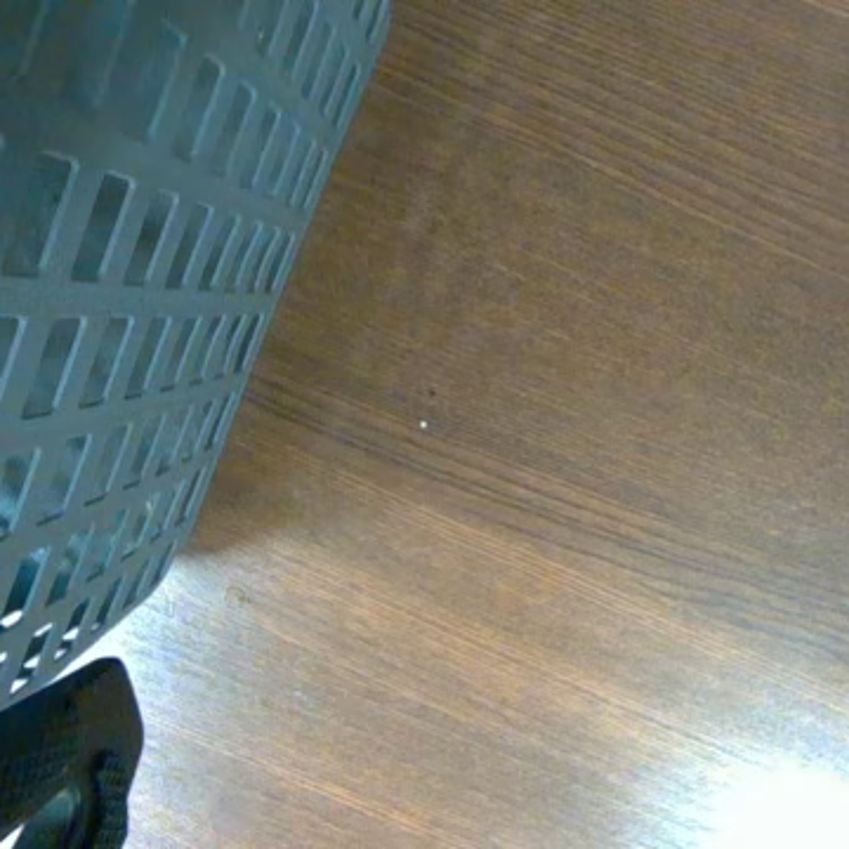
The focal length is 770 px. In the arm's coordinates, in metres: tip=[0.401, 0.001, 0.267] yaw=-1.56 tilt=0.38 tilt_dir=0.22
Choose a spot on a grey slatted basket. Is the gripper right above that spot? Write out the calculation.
Grey slatted basket: at (50, 161)
Where the gripper would land: (568, 451)
Offset right in the image ≈ -0.100 m
Offset up in the image ≈ 0.082 m
Image right, in the arm's axes = (cos(yaw), sin(yaw)) = (cos(-1.56), sin(-1.56)) = (0.011, -1.000)
Image up, in the arm's axes = (-sin(yaw), cos(yaw)) = (1.000, 0.011)
Move = offset right · image right + offset up · image up = -0.100 · (0.011, -1.000) + 0.082 · (1.000, 0.011) = (0.081, 0.101) m
Goal = tip + move = (0.401, 0.001) + (0.081, 0.101) = (0.482, 0.102) m
Distance to move = √(0.081² + 0.101²) = 0.129 m
Lined up (within 0.02 m)? 0.129 ≥ 0.02, so no
